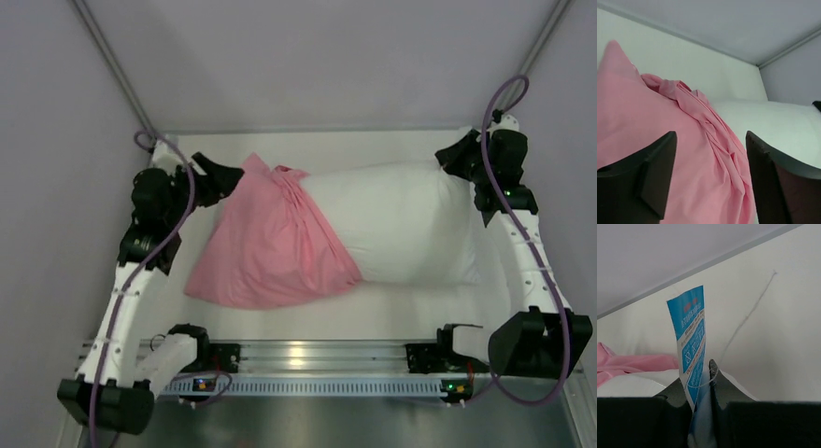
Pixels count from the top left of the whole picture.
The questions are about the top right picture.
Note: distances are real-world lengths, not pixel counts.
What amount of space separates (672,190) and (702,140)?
81 millimetres

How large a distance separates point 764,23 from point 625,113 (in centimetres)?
64.9

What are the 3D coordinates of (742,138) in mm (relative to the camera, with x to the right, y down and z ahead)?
(58, 46, 316)

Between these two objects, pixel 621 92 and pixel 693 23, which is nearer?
pixel 621 92

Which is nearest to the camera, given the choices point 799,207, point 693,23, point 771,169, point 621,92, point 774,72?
point 799,207

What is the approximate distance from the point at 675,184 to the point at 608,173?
0.198m

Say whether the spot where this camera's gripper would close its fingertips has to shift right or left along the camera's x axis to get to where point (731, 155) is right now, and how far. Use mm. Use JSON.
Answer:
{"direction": "right", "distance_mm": 36}

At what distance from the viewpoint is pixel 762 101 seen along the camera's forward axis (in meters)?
0.420

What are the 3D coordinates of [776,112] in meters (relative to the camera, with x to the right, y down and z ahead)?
(0.146, 0.001, 0.391)

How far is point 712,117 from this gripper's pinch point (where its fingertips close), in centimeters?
13.8

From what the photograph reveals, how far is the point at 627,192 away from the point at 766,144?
3.23 inches

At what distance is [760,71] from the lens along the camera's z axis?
1.013 m

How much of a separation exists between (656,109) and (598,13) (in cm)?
36.7

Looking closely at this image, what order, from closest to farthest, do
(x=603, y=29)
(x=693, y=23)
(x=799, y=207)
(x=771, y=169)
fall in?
1. (x=799, y=207)
2. (x=771, y=169)
3. (x=603, y=29)
4. (x=693, y=23)

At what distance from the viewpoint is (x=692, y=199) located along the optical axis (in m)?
0.257

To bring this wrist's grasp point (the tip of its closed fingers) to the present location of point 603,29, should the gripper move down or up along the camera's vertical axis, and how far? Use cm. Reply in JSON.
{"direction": "up", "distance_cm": 22.5}

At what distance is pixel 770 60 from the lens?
964 mm

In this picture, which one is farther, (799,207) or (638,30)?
(638,30)

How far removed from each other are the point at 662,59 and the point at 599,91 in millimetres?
316

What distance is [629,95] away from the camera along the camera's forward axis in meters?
0.264

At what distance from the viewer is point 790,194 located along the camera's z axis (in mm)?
65

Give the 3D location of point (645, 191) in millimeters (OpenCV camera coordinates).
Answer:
(-29, 37, 83)

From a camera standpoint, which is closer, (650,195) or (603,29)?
(650,195)

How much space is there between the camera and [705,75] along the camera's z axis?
651 mm

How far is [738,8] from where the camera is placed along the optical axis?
0.602 metres

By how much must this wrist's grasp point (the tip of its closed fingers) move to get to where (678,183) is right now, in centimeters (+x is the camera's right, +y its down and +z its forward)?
(-4.3, 7.8, 10.0)

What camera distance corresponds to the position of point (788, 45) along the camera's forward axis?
2.876 ft
